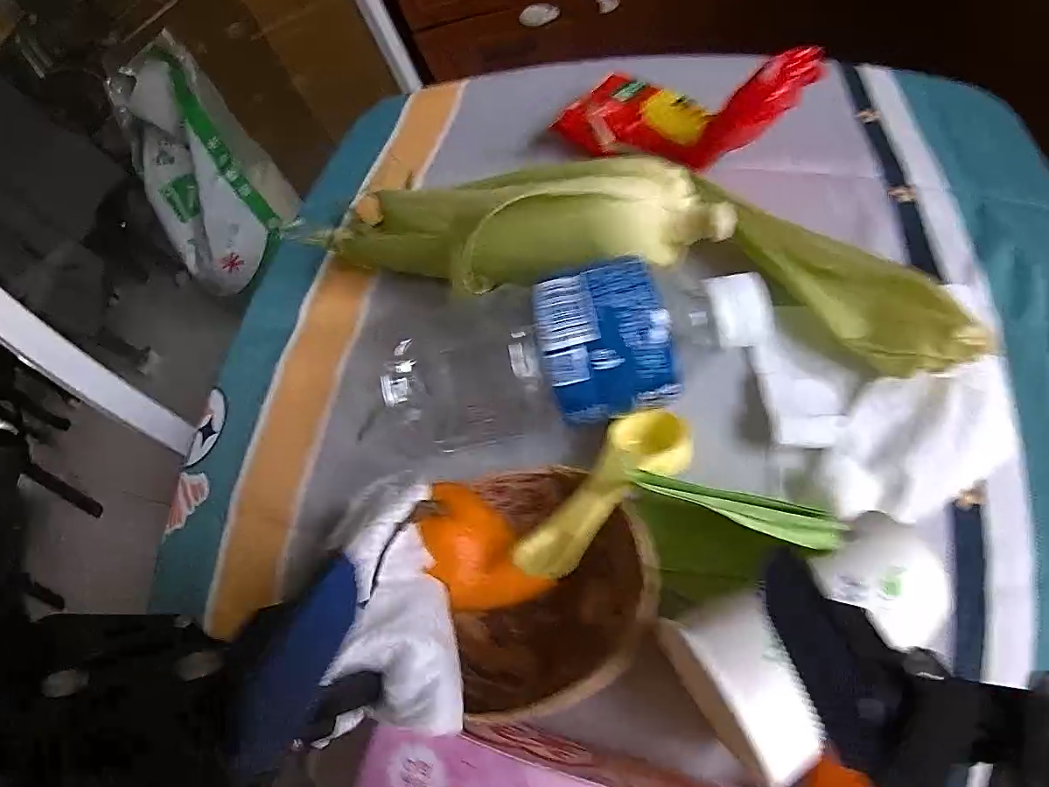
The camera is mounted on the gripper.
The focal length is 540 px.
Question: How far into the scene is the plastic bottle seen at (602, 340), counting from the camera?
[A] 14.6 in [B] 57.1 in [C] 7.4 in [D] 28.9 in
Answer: [C]

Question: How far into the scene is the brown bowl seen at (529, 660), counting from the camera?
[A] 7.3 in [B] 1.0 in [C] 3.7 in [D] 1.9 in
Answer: [A]

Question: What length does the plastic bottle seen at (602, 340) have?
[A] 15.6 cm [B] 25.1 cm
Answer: [A]

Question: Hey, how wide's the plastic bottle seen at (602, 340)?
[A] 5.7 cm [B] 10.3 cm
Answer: [A]

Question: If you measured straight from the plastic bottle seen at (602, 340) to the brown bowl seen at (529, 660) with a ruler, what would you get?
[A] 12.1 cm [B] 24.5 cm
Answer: [A]

